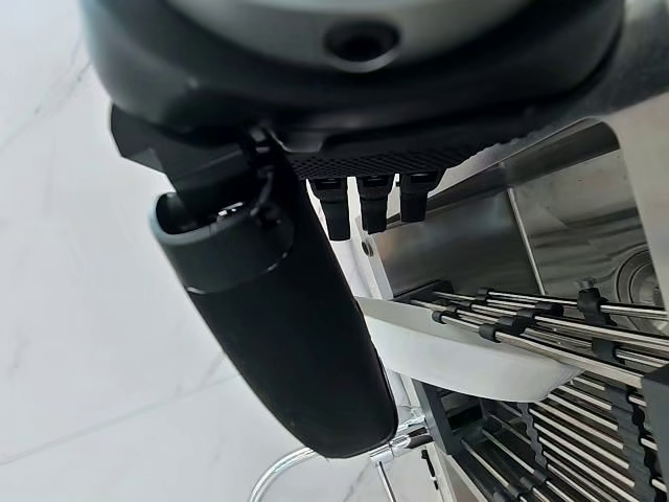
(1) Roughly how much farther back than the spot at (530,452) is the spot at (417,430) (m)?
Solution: 0.108
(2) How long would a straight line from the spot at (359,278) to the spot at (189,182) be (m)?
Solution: 0.474
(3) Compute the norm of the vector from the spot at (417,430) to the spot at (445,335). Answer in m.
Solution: 0.313
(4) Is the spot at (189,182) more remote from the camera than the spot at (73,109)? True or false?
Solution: false
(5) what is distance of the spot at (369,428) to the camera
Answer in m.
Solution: 0.075
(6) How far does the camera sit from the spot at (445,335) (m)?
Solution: 0.161
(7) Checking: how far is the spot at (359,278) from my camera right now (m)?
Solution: 0.522
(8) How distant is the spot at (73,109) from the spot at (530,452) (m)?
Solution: 0.745
